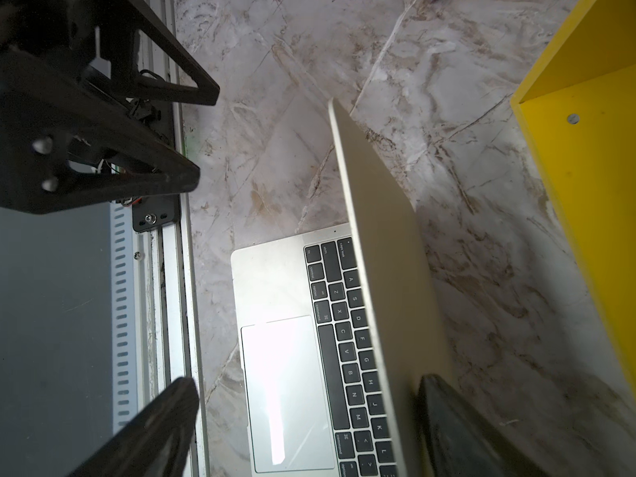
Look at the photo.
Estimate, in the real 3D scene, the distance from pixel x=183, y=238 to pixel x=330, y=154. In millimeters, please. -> 218
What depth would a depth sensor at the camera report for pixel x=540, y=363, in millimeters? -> 247
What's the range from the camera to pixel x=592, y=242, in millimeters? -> 246
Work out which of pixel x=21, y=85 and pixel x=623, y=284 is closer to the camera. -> pixel x=21, y=85
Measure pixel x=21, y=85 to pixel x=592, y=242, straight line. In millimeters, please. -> 384
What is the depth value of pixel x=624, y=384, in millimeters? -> 233
